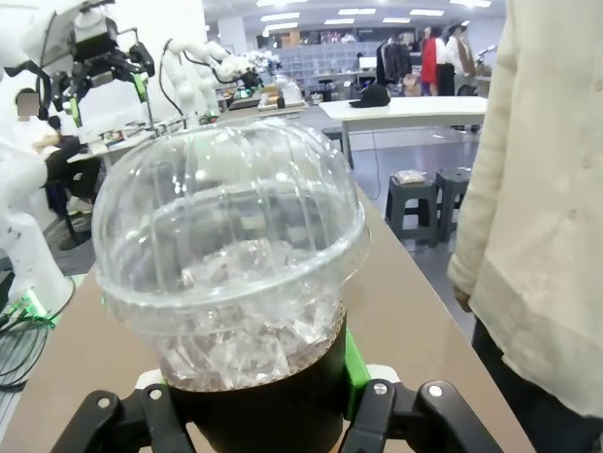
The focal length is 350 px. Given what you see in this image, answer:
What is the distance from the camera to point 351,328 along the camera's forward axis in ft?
1.373

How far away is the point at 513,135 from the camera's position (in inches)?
15.56

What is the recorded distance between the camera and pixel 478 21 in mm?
5182

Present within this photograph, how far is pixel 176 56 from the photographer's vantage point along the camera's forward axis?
203.0 centimetres

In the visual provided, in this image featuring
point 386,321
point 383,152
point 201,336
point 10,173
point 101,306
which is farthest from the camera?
point 383,152

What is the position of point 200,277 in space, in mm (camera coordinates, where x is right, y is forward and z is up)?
(-26, 86, -13)

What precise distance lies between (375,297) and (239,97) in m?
2.720

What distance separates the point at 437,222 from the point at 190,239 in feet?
7.444

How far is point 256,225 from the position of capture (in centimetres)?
9.0

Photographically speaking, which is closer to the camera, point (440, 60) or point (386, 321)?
point (386, 321)

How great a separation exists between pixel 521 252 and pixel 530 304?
6.8cm

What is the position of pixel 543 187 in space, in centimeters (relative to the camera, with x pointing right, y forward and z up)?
(28.2, 34.1, 4.7)

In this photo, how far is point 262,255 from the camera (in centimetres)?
8.9

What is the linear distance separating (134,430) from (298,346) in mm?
57

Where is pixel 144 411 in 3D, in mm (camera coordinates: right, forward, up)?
(-46, 86, -54)

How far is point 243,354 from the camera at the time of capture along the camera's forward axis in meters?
0.087

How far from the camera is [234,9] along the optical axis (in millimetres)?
4924

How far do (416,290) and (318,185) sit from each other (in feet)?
1.358

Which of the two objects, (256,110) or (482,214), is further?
(256,110)

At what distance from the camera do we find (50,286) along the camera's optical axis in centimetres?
70.5

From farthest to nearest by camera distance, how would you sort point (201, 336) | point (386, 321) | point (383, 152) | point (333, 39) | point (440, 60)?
point (333, 39) → point (440, 60) → point (383, 152) → point (386, 321) → point (201, 336)

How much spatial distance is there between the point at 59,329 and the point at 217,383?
1.774 ft

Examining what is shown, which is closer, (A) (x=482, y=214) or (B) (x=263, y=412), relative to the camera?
(B) (x=263, y=412)
